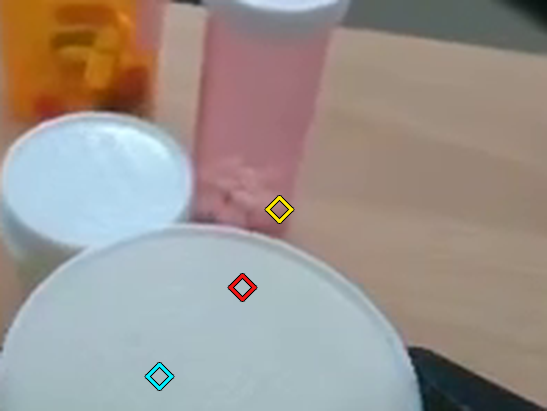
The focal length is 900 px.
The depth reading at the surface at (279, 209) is 20.2 cm.
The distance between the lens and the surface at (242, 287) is 10.0 cm.
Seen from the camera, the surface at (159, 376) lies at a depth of 9.0 cm.
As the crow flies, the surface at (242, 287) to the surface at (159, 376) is 1.5 cm.
